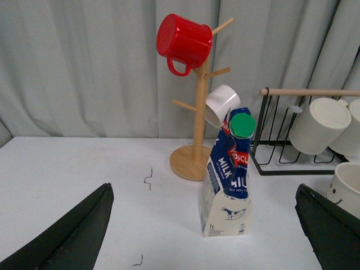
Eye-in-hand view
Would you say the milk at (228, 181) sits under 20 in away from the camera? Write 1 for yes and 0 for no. 1
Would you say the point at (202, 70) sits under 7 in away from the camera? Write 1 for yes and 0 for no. 0
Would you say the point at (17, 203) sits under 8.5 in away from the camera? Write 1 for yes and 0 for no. 0
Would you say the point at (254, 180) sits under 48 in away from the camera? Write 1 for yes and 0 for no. 1
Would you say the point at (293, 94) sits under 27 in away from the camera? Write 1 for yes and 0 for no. 1
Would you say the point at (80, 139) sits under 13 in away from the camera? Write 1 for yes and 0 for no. 0
